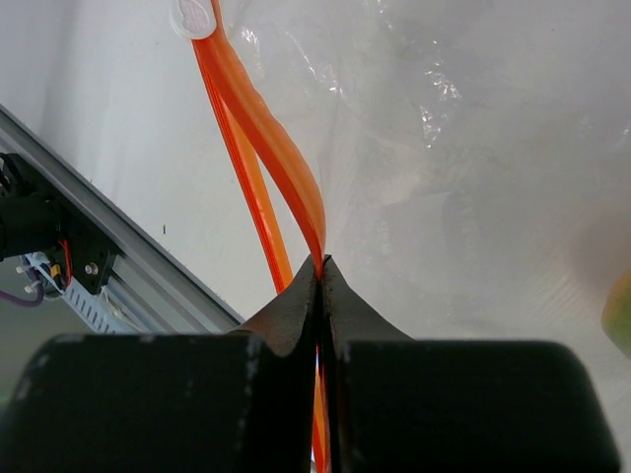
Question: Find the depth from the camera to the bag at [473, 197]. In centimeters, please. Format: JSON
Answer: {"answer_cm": 23.8}

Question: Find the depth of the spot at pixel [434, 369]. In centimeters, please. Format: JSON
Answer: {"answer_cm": 3.8}

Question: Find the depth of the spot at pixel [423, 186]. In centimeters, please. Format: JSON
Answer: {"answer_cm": 25.1}

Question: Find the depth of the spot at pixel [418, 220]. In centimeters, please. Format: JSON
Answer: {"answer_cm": 25.6}

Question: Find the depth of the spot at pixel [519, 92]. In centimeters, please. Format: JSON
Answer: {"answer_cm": 21.9}

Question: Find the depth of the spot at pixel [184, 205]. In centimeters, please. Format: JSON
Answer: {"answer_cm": 35.8}

